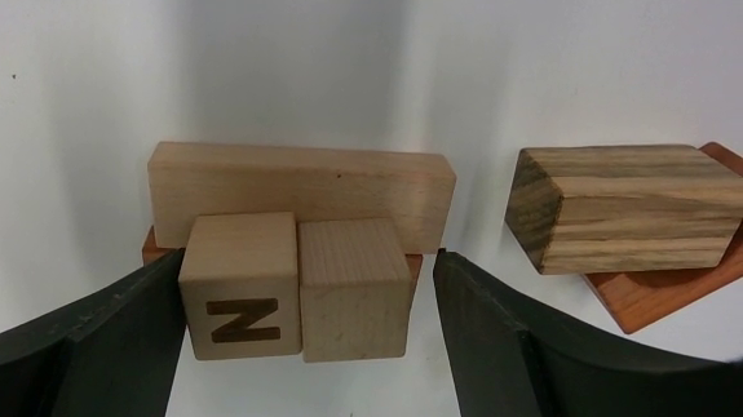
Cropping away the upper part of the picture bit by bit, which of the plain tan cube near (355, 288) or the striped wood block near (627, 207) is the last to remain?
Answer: the plain tan cube
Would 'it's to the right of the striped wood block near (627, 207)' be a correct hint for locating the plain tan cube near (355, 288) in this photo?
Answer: no
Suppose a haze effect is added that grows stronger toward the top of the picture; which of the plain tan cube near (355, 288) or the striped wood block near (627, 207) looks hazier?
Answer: the striped wood block
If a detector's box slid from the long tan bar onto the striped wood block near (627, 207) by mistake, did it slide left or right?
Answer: right
